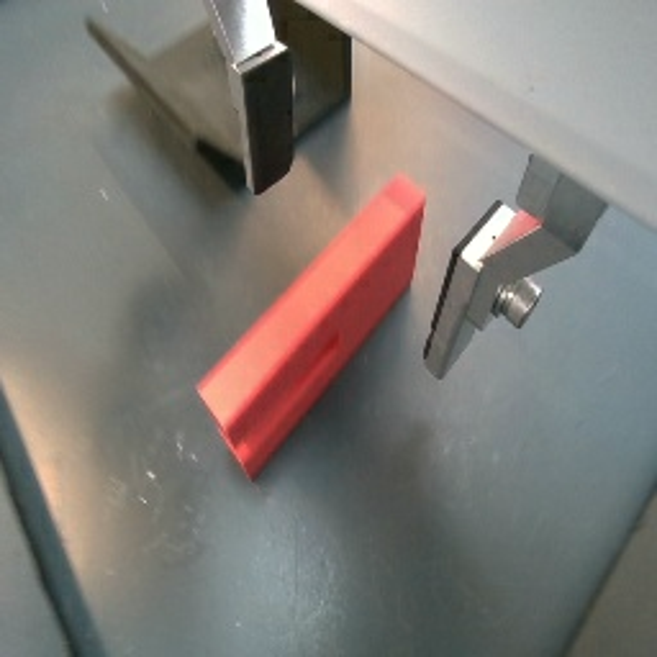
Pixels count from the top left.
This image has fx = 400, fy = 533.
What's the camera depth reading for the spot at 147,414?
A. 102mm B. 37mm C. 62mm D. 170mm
D
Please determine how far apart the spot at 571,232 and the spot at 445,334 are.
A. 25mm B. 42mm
B
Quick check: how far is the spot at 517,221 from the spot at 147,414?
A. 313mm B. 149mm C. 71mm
B
